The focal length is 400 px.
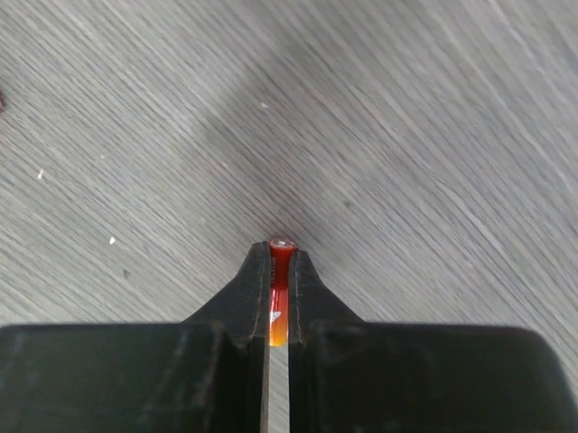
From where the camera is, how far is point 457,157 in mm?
150

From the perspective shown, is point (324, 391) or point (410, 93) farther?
point (410, 93)

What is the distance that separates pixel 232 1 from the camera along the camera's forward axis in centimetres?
12.7

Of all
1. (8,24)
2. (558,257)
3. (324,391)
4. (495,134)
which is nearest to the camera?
(324,391)

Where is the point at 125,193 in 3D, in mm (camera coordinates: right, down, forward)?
(-61, -9, 146)

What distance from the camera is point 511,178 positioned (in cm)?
15.4

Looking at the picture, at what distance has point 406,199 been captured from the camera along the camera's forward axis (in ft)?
0.506

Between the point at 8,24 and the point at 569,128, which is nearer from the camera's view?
the point at 8,24

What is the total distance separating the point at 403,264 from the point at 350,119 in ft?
0.211

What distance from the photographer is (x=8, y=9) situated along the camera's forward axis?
123mm

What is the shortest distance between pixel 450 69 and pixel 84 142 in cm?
13.3

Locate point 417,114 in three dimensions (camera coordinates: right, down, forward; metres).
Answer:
(0.047, -0.037, 0.143)

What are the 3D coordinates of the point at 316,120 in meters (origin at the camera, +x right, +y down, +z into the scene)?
(0.010, -0.035, 0.142)

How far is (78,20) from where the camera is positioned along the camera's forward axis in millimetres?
126

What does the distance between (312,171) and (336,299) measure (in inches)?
2.57

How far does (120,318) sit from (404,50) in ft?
0.497

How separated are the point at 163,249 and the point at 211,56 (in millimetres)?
75

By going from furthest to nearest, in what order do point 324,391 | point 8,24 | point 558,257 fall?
point 558,257 > point 8,24 > point 324,391

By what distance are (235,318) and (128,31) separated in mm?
103

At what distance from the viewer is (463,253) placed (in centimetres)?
16.4

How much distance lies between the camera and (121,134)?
0.139 metres

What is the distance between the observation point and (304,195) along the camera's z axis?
5.95 inches

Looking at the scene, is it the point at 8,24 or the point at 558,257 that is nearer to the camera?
the point at 8,24
